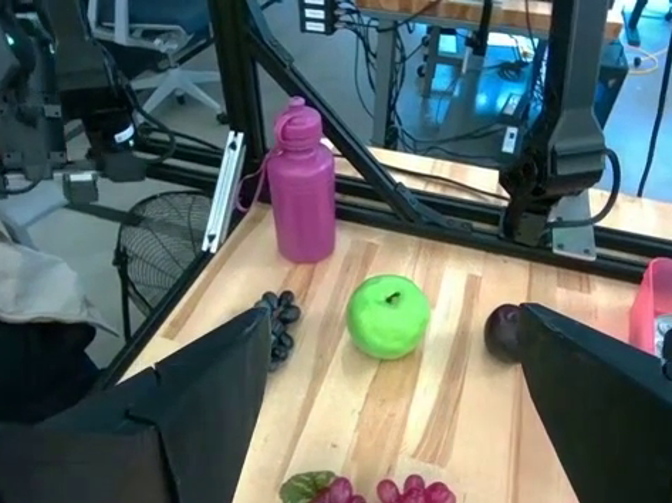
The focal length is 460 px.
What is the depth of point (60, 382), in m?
0.703
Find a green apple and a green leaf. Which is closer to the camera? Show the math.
Green apple: pixel (388, 310), depth ≈ 42.8 cm
Green leaf: pixel (300, 489), depth ≈ 33.9 cm
Depths: 33.9 < 42.8
Closer: green leaf
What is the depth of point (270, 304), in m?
0.474
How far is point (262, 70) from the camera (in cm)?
52.6
